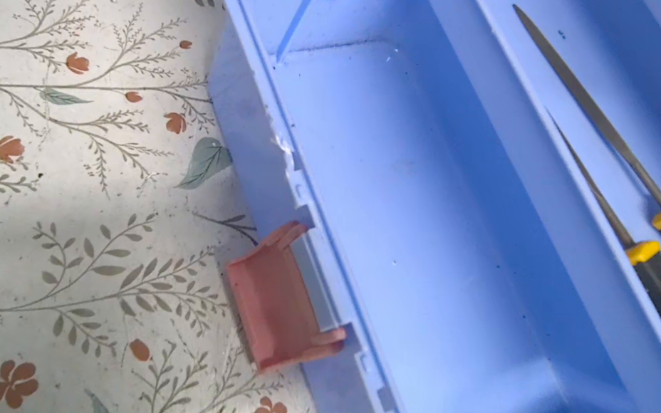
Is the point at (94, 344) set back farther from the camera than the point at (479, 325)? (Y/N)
N
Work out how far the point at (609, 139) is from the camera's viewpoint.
25.1 centimeters
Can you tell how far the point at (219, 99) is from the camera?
23.5 centimeters
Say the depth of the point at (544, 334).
29.2 centimeters
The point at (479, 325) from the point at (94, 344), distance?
19.6 centimeters
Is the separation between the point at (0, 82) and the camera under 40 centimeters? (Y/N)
Y
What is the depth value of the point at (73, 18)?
22.9 centimeters
